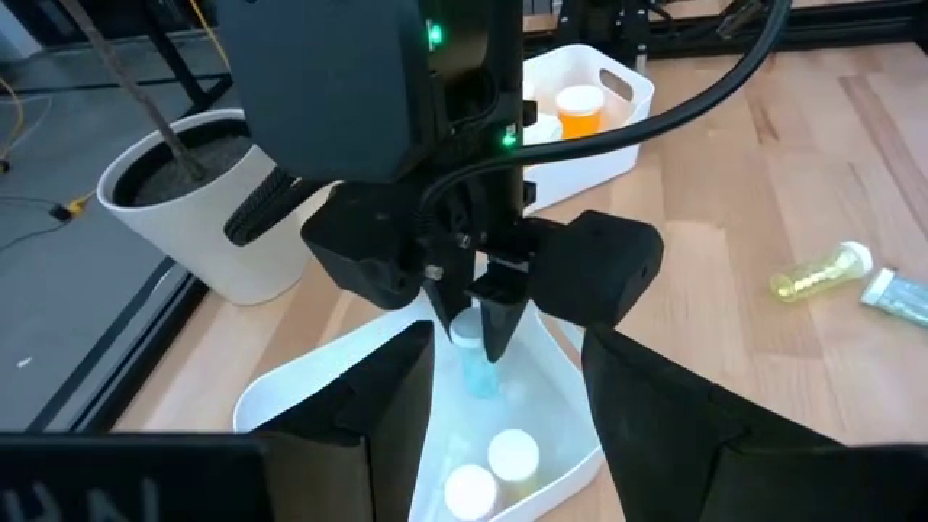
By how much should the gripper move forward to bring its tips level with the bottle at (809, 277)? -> 22.5 cm ahead.
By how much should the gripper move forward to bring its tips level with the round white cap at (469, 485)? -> 9.1 cm ahead.
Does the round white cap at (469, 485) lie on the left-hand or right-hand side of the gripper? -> Should be left.
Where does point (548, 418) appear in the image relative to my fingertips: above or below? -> In the image, point (548, 418) is below the fingertips.
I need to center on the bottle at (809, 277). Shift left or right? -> I'd say right.
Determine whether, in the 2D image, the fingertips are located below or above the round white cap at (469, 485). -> In the 2D image, the fingertips are above the round white cap at (469, 485).
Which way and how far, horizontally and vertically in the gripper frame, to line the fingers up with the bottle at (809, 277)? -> The gripper should go 24.1 cm right and 7.0 cm down.
